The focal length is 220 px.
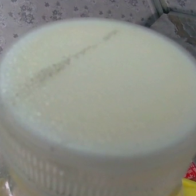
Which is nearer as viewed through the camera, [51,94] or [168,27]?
[51,94]

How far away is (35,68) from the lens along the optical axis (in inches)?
2.53

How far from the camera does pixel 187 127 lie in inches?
2.36

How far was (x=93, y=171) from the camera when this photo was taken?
0.052 metres

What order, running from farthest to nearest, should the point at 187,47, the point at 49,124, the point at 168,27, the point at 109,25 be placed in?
the point at 168,27
the point at 187,47
the point at 109,25
the point at 49,124

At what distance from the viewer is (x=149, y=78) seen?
2.67 inches

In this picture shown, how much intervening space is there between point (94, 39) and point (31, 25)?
566 mm

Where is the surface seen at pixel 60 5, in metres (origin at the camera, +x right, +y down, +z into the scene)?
(-0.101, -0.251, 0.605)

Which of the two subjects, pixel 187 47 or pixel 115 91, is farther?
pixel 187 47

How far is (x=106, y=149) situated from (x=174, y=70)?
3.5 cm

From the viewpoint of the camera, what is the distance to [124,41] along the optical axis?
0.077 meters

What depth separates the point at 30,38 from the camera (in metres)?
0.072

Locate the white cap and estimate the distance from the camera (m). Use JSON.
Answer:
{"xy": [101, 92], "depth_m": 0.062}

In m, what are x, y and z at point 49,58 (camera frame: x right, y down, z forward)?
(-0.015, -0.012, 0.068)

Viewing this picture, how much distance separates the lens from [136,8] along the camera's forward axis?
74.7 centimetres

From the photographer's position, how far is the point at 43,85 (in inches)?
2.41

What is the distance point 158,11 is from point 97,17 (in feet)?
0.778
